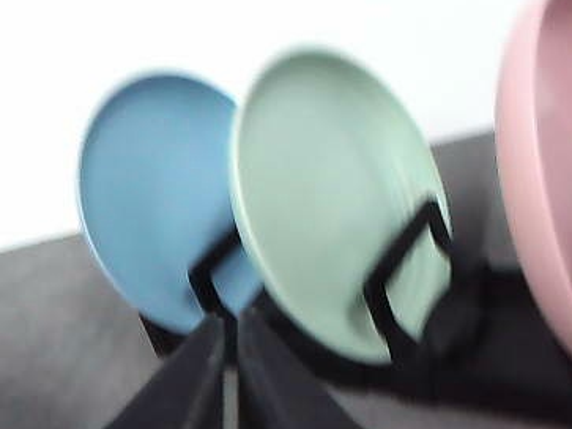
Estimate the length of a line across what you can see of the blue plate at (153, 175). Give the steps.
Physical size: about 18.9 cm
Edges: (154, 320), (157, 74)
Apparent size = sqrt((157 - 154)^2 + (320 - 74)^2) = 246 px
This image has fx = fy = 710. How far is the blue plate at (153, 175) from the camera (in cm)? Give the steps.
Distance = focal length * physical size / apparent size = 710 * 18.9 / 246 = 54.5 cm
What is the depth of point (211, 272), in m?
0.516
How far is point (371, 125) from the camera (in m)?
0.512
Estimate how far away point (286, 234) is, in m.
0.426
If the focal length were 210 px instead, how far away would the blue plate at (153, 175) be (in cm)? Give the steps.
Distance = focal length * physical size / apparent size = 210 * 18.9 / 246 = 16.1 cm
